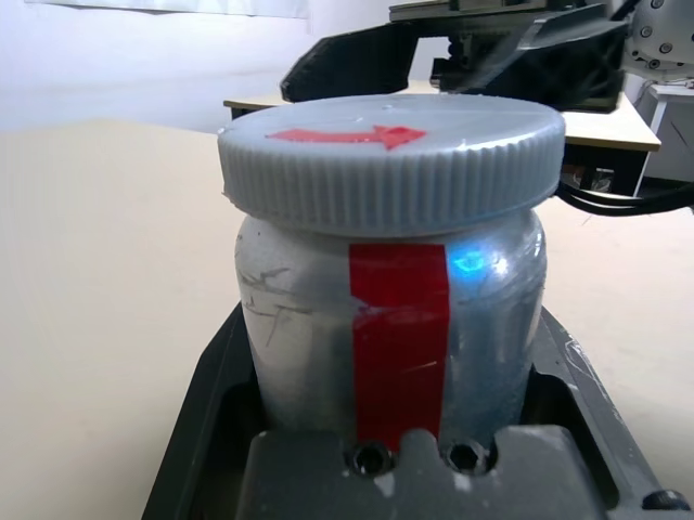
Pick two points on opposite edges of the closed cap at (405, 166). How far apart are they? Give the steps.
Actual span ≈ 5.4 cm
Endpoints: (221, 166), (560, 166)
Span in the image = 560 - 221 = 339 px
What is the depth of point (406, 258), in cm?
6.5
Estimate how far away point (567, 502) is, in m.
0.06
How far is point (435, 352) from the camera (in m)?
0.07
